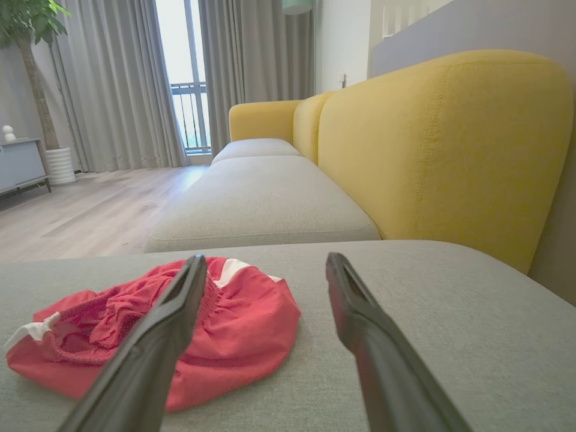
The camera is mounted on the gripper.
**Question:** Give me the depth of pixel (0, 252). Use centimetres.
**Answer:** 136.4cm.

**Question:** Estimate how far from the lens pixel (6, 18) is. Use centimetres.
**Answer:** 231.7cm.

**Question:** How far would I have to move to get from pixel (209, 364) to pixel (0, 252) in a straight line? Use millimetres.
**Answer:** 1837mm.

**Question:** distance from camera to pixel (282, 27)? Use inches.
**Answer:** 133.2in.

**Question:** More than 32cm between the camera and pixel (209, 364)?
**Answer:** No.

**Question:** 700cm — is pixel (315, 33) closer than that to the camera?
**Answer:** Yes.

